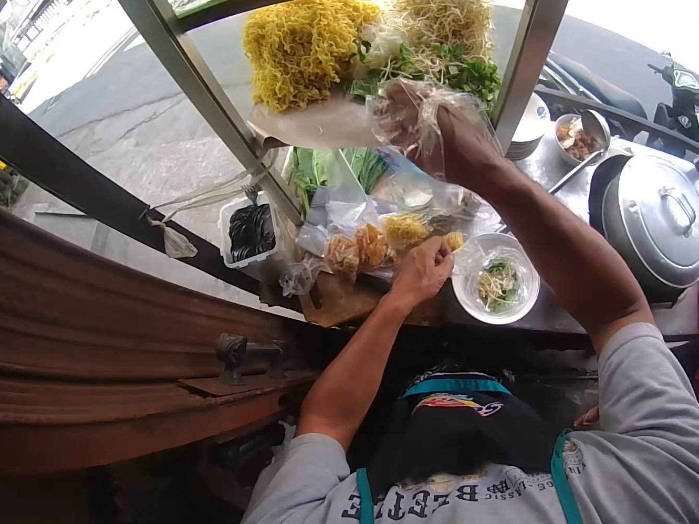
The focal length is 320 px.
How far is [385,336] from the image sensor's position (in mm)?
463

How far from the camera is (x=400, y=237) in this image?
0.620 metres

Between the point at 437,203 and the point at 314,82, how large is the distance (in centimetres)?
34.1

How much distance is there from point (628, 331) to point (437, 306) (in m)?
0.401

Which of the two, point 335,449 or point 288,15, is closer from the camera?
point 335,449

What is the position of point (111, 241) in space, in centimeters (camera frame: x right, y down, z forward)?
(-196.4, -14.5, 211.6)

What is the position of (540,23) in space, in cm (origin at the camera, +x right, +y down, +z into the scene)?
(16.3, -21.4, 19.1)

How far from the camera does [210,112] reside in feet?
1.121

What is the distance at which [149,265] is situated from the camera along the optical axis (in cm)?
192.0

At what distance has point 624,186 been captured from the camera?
1.656 ft

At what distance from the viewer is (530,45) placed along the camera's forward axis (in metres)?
0.221

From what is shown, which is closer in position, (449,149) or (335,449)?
(449,149)

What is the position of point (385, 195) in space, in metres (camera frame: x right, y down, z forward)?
(0.074, -0.138, 0.660)

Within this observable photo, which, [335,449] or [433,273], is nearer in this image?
[335,449]

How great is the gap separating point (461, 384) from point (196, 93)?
655mm

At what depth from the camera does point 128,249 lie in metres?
2.019

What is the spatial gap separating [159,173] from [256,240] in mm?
2849

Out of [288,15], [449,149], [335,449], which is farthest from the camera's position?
[288,15]

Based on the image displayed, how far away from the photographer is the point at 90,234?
5.937ft

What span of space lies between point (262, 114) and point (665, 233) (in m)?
0.835

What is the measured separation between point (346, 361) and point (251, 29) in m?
0.518

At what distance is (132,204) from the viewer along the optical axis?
1.061 feet

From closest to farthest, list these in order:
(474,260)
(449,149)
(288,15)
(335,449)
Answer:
(449,149), (335,449), (288,15), (474,260)
